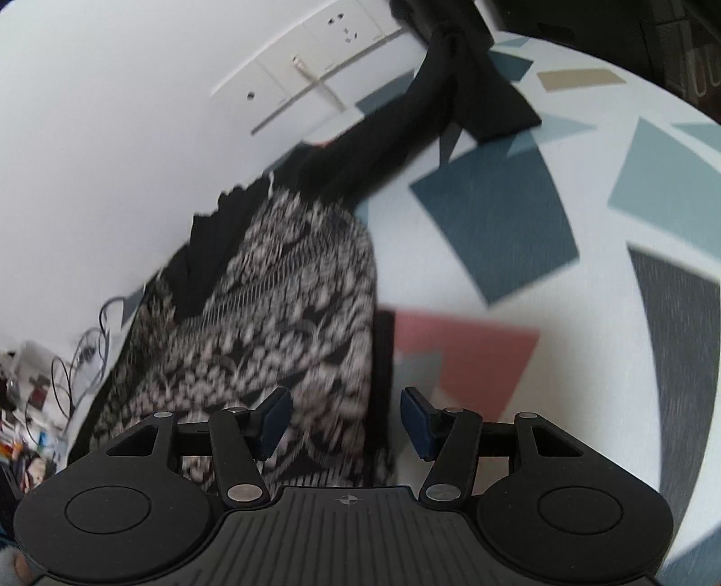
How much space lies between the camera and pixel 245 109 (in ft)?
1.430

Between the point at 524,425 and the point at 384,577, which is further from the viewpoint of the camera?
the point at 524,425

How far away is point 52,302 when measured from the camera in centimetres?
65.1

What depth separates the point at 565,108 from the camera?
0.630 ft

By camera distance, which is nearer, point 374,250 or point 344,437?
point 344,437

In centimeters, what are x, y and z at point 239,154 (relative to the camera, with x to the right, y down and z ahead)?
(-17.0, -26.6, 49.3)

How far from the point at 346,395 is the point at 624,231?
18.3cm

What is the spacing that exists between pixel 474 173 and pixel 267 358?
0.206 meters

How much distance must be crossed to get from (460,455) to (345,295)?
0.536 feet

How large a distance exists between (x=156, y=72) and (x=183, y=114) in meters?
0.092

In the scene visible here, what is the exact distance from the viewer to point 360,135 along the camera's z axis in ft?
0.842

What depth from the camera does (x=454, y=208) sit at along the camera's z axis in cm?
21.6

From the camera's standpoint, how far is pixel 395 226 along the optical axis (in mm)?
243

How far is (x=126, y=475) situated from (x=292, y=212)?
31.0 cm

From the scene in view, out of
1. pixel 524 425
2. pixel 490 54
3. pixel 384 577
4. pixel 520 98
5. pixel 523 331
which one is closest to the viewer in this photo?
pixel 384 577

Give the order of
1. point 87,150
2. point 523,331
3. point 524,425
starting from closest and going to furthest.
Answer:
point 524,425
point 523,331
point 87,150

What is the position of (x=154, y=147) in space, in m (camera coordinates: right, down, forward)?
(-0.317, -0.284, 0.451)

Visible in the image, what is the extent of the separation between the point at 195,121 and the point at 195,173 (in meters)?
0.096

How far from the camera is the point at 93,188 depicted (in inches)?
18.66

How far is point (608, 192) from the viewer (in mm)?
145

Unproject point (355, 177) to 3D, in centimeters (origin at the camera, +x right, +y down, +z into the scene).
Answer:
(1.1, -11.5, 26.4)

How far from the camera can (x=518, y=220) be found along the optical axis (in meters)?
0.179
